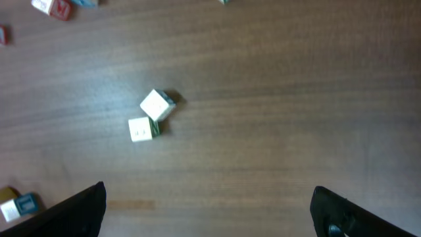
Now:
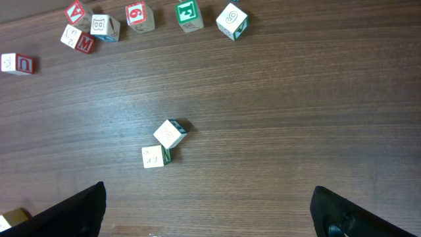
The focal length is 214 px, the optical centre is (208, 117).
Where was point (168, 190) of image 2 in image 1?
[158, 164]
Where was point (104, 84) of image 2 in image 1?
[85, 55]
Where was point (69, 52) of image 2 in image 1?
[44, 20]
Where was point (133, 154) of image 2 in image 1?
[120, 128]
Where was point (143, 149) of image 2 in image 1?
[130, 121]
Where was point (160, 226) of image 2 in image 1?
[152, 199]
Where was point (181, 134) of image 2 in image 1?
[169, 105]
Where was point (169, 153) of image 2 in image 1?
[157, 125]
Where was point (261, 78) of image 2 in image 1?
[253, 44]
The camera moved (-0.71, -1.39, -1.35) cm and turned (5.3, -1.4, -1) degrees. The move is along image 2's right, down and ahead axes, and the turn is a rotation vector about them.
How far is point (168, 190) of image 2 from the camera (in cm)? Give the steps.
Match in image 1: (158, 164)
Lens distortion: small
Without the rotation = (158, 164) rotated by (-5.3, 1.4, 1) degrees = (161, 184)
Shift in x = 161 − 168 = -7 px, too small to triangulate
Depth by eye ≈ 32.4 cm
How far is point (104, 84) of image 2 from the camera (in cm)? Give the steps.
Match in image 1: (85, 55)
Lens distortion: small
Without the rotation = (85, 55) rotated by (-5.3, 1.4, 1) degrees = (95, 75)
Shift in x = 95 − 104 = -9 px, too small to triangulate
Depth by eye ≈ 34.9 cm
